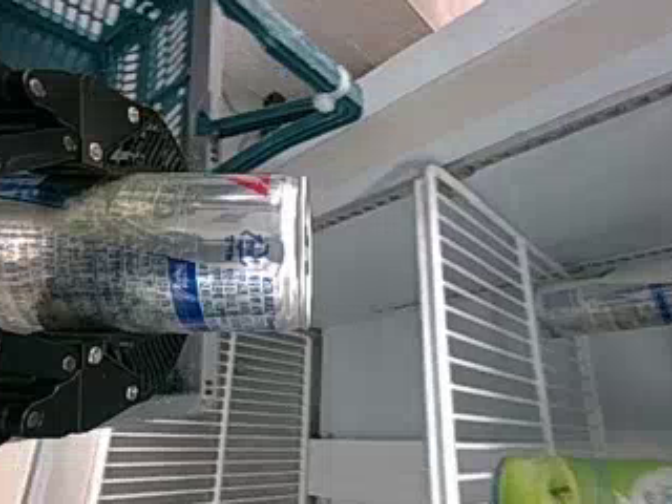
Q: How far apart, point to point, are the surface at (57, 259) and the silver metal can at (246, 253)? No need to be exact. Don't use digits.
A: Six centimetres
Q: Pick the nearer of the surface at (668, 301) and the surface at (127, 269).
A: The surface at (127, 269)
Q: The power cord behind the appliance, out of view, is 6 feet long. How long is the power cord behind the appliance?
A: The power cord is 6 feet long.
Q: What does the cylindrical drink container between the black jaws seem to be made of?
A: Shiny metal
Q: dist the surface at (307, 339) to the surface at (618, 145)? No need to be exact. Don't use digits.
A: Sixty-one centimetres
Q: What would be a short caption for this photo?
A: Gripper holding a drink can
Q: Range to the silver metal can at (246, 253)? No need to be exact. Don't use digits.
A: Thirteen centimetres
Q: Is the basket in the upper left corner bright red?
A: No, the basket is teal.
